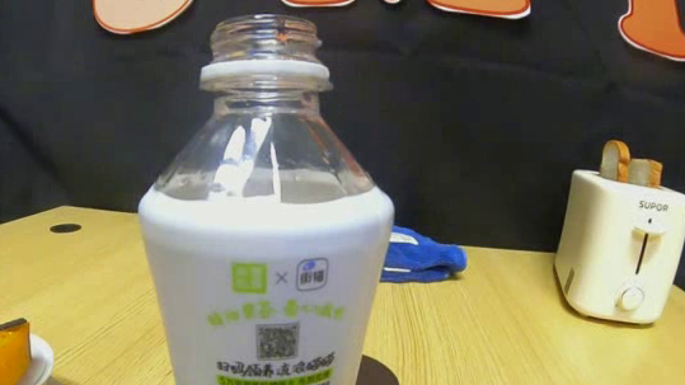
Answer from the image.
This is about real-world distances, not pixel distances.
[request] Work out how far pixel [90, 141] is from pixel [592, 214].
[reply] 31.6 inches
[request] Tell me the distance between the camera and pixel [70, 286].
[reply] 13.9 inches
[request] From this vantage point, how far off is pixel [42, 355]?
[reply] 6.7 inches
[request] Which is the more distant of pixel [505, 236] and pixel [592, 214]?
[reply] Pixel [505, 236]
